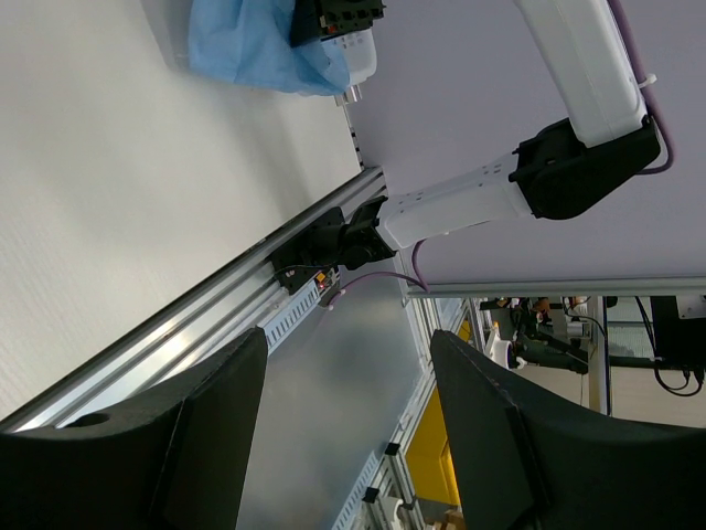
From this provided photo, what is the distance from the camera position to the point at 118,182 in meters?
0.414

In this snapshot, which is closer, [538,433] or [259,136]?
[538,433]

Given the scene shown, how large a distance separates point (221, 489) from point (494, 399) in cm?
6.6

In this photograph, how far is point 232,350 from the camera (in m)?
0.112

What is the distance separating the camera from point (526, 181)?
44.7cm

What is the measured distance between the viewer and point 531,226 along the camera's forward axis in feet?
2.760

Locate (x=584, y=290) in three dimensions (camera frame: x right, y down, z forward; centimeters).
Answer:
(45.2, 4.3, 84.2)

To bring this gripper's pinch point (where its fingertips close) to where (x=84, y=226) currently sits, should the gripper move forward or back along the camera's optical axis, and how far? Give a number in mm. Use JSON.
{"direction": "forward", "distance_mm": 236}

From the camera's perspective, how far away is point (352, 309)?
78.0 cm

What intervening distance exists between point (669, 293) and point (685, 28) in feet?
1.434

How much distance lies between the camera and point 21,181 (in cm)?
34.5

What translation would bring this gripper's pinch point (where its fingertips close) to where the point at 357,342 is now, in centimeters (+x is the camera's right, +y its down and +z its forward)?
(0.8, 11.6, 64.1)

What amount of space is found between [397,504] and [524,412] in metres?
0.893

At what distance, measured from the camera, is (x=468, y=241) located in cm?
91.6

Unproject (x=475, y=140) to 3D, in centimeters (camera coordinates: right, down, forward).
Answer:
(22.6, -23.9, 79.9)

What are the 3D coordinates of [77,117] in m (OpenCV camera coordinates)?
(-0.251, -0.137, 0.385)

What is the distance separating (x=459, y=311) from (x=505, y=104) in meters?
0.693

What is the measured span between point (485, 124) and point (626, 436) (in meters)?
0.810

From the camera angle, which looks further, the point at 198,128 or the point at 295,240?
the point at 295,240

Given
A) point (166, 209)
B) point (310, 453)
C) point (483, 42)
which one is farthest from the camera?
point (483, 42)

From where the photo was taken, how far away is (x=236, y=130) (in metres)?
0.556

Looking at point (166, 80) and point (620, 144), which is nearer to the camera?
point (620, 144)

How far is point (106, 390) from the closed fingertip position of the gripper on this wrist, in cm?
34.5

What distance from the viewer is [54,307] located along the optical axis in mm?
360

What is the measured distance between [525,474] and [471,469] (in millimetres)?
35

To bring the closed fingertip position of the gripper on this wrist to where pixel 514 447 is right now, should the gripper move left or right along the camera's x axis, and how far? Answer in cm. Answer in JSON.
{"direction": "right", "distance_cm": 3.1}

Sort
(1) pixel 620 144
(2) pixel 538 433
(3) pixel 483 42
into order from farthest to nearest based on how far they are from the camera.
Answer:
(3) pixel 483 42, (1) pixel 620 144, (2) pixel 538 433
